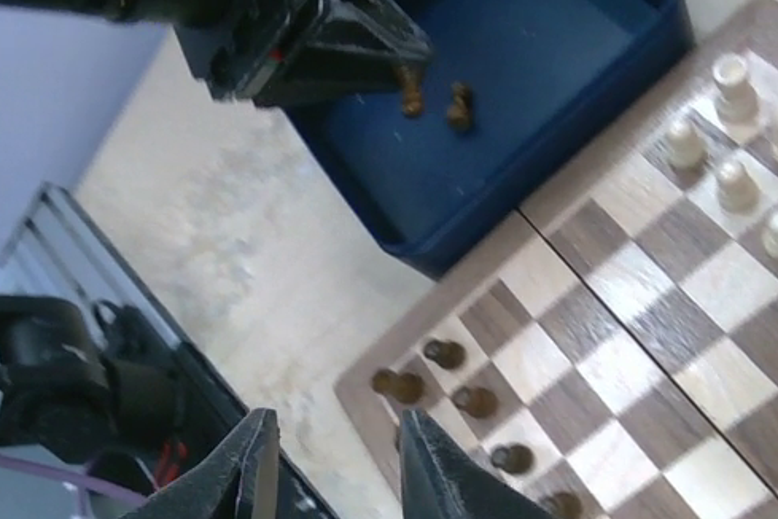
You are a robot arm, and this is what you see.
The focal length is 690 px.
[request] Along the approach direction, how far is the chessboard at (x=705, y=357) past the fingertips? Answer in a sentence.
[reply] For the fingertips to be even with the chessboard at (x=705, y=357), the arm must advance 10.1 cm.
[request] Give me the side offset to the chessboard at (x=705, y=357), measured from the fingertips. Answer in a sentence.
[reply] Seen from the wrist camera, the chessboard at (x=705, y=357) is offset from the fingertips by 15.6 cm right.
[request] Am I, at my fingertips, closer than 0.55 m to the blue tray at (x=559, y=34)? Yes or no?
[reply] Yes.
